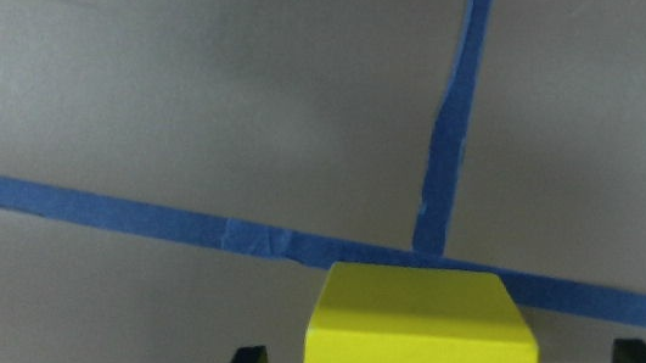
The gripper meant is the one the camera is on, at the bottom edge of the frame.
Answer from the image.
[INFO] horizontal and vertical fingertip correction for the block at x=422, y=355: 0.6 centimeters to the left, 1.7 centimeters up
